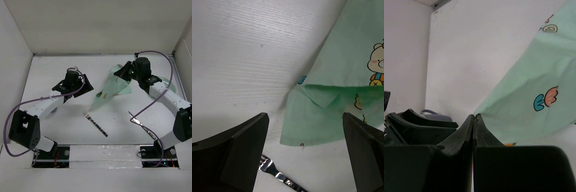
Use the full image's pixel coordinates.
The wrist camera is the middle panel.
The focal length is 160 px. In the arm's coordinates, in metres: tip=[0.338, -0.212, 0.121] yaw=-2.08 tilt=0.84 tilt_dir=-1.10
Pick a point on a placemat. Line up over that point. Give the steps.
Placemat: at (361, 80)
Going straight down, the gripper lands at: (269, 95)
Error right in the picture: about 0.137 m
Error up in the picture: about 0.020 m
Picture right, in the arm's axes = (cos(yaw), sin(yaw)) = (cos(-2.08), sin(-2.08)) = (-0.487, -0.873)
Picture up, in the arm's axes = (-sin(yaw), cos(yaw)) = (0.873, -0.487)
Move = error right * picture right + error up * picture up = 0.137 * (-0.487, -0.873) + 0.020 * (0.873, -0.487) = (-0.049, -0.129) m
Target = tip + move = (0.338, -0.212) + (-0.049, -0.129) = (0.289, -0.341) m
Length of the move = sqrt((-0.049)^2 + (-0.129)^2) = 0.138 m
Lined up before moving (within 0.02 m)? 0.138 >= 0.02, so no
